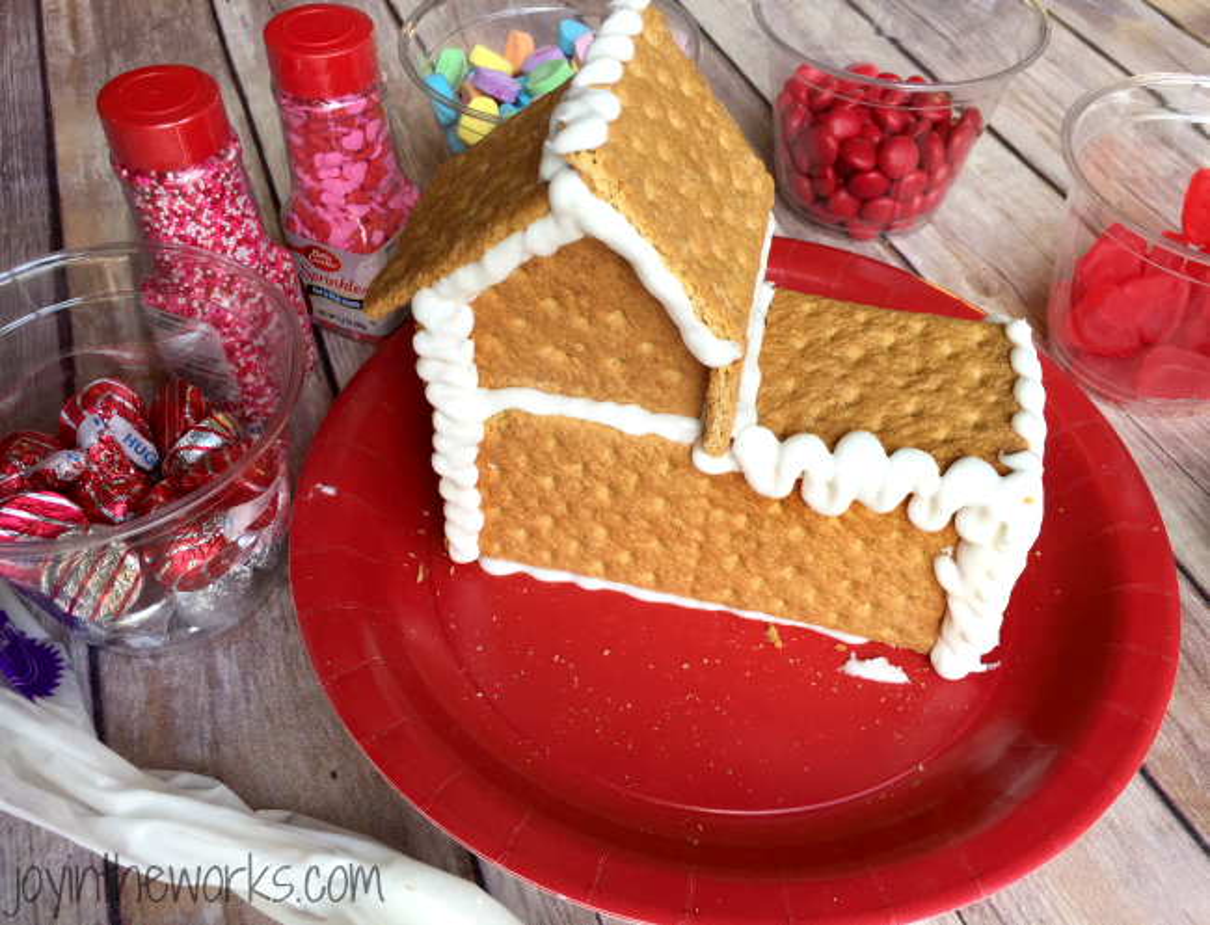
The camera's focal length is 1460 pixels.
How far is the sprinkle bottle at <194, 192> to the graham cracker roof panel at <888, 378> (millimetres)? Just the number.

195

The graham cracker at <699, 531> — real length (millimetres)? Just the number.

128

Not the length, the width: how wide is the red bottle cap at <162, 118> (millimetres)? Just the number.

35

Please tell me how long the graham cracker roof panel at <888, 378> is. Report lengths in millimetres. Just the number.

68

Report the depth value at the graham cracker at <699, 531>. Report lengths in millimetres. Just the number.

388

